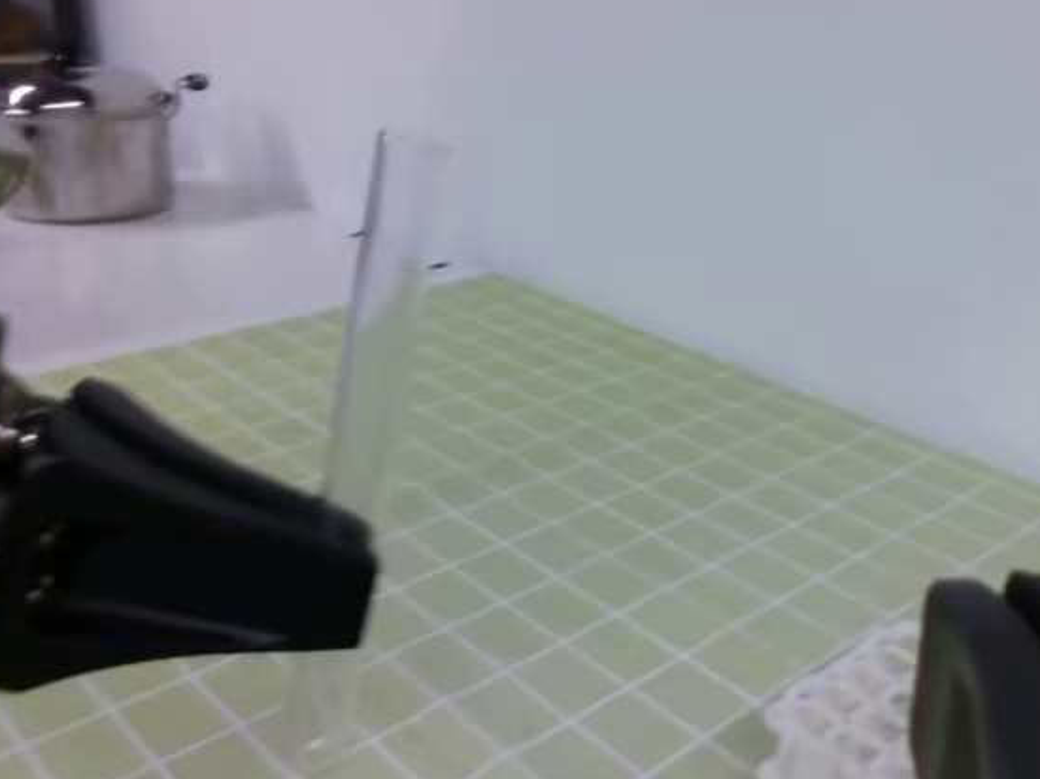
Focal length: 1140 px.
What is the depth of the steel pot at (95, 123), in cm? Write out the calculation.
Actual size ≈ 18.3 cm
Opposite edges: (96, 68), (96, 221)
Size in pixels = 221 - 68 = 153 px
Distance = focal length × actual size / size in pixels = 1140 × 18.3 / 153 = 136.4 cm
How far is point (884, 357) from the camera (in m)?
0.859
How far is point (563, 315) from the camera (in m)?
1.054
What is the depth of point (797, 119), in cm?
86.0
